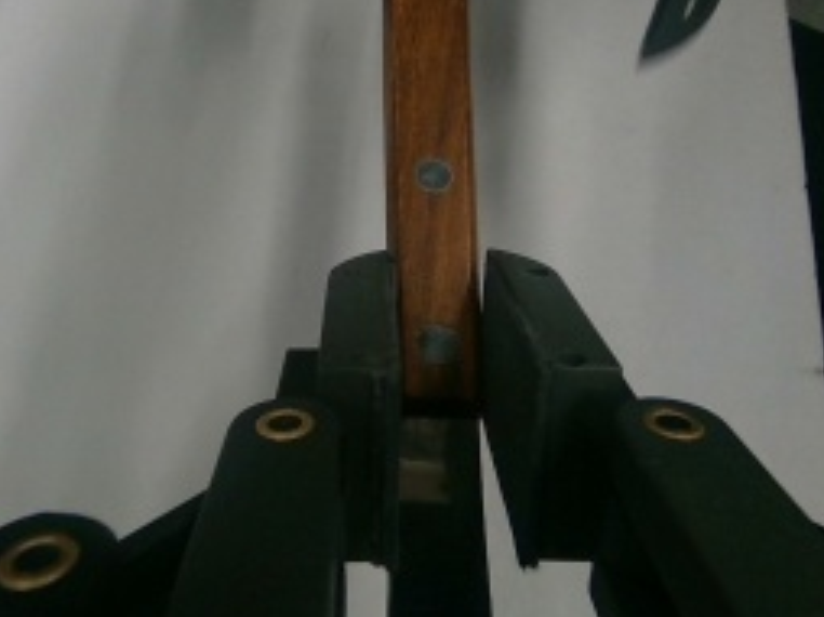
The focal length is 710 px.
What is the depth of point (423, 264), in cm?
9.2
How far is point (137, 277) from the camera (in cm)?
17.3
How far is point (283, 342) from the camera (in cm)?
16.8
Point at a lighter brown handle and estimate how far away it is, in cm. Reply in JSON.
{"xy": [433, 219], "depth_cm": 9.5}
